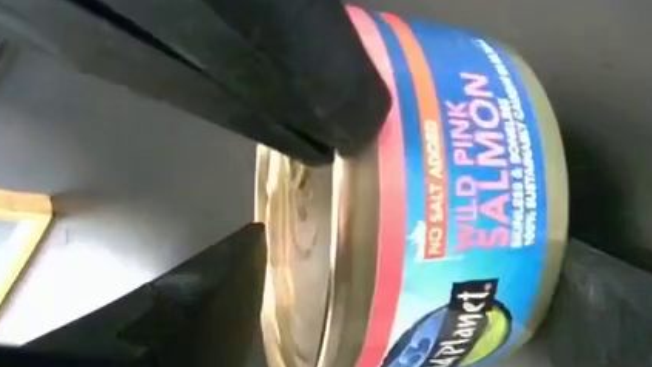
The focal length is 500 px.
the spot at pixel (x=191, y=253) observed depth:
23.0 cm.
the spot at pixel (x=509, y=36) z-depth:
13.9 cm.
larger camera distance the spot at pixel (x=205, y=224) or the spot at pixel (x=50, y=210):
The spot at pixel (x=50, y=210).
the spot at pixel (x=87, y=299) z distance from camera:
29.3 cm.
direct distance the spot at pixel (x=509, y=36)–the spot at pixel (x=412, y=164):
8.5 cm.
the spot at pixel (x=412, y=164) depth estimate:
7.5 cm.
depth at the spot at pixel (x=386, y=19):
8.7 cm.
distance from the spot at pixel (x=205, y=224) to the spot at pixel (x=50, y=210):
18.1 cm.
